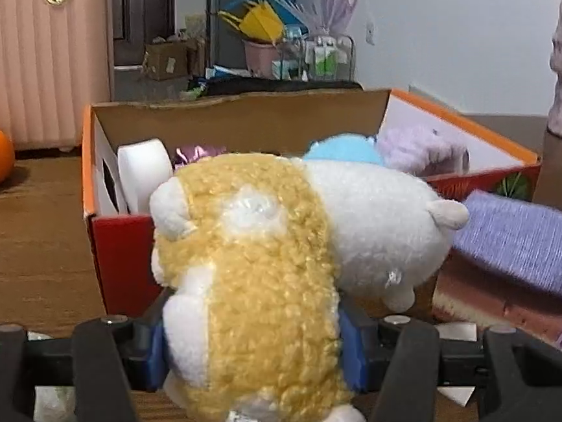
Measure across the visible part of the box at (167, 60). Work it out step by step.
True size ≈ 38.7 cm
Edge pixels: (144, 60), (187, 60)
Size in the image = 187 − 144 = 43 px
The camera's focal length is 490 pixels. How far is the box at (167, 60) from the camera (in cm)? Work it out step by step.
Distance from the camera = focal length × true size ÷ size in the image = 490 × 38.7 ÷ 43 = 441.0 cm
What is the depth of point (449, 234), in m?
0.17
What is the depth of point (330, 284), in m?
0.14
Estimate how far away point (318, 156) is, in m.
0.38
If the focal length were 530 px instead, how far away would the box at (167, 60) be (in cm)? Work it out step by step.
Distance from the camera = focal length × true size ÷ size in the image = 530 × 38.7 ÷ 43 = 477.0 cm
